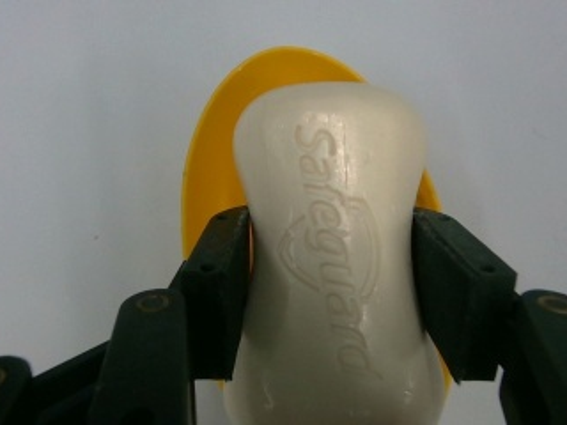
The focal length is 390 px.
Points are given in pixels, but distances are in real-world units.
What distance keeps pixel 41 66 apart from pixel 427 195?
0.180 metres

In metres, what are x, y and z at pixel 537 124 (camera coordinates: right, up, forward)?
(0.118, 0.041, 0.174)

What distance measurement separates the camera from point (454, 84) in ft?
0.580

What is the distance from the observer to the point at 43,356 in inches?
6.22

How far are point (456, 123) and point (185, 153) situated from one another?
123 millimetres

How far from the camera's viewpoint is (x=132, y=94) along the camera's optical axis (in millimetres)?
172

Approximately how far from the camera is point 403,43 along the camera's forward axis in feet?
0.594

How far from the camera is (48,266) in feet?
0.533

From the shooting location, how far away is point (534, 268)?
0.543 feet

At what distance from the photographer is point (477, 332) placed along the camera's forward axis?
6.9 centimetres

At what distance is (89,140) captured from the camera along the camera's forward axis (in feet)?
0.556

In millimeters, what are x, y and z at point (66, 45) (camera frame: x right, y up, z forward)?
(-97, 75, 175)

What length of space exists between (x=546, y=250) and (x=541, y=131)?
5.5cm

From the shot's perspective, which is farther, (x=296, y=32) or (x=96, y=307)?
(x=296, y=32)

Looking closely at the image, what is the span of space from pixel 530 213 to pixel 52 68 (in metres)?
0.223

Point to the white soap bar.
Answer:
(332, 257)

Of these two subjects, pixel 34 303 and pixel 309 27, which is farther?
pixel 309 27
